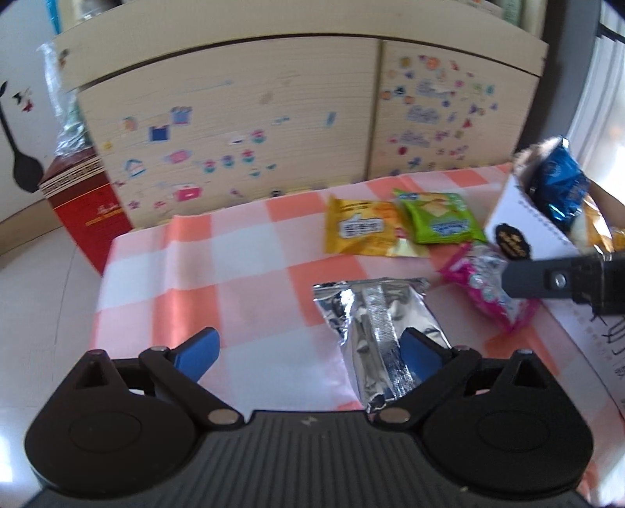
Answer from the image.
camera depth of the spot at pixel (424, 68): 22 cm
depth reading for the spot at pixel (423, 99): 25 cm
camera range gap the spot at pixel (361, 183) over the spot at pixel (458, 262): 12 cm
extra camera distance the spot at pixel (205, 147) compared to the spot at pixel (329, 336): 5 cm
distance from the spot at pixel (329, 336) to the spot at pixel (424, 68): 26 cm
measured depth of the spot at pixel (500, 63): 22 cm
